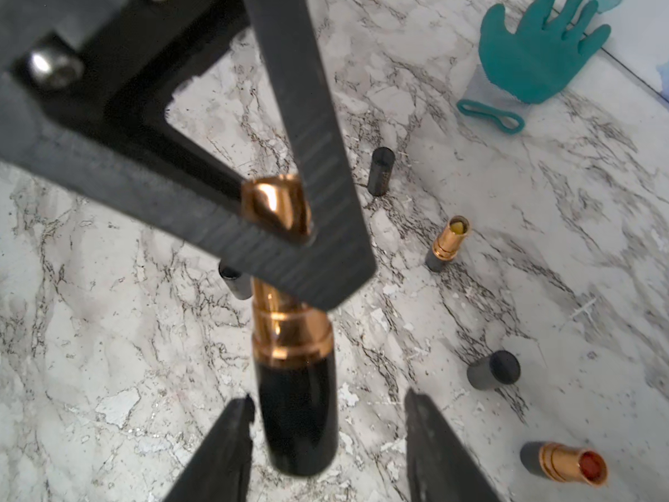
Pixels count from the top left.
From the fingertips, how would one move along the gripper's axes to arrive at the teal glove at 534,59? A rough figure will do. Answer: Right: 23 centimetres; up: 4 centimetres; forward: 38 centimetres
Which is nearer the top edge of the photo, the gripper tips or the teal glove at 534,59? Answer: The teal glove at 534,59
